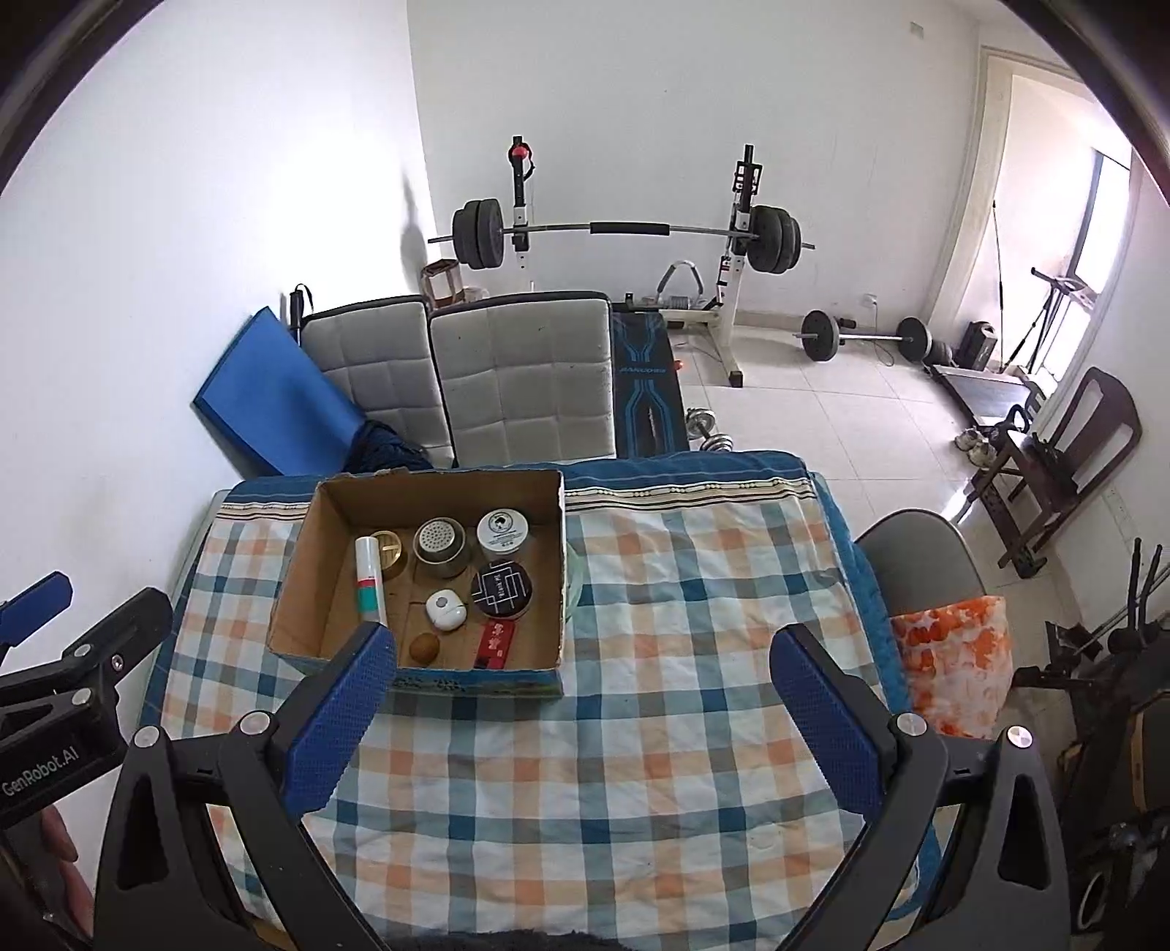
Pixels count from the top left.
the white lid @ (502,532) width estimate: 7 centimeters
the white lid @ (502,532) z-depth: 57 centimeters
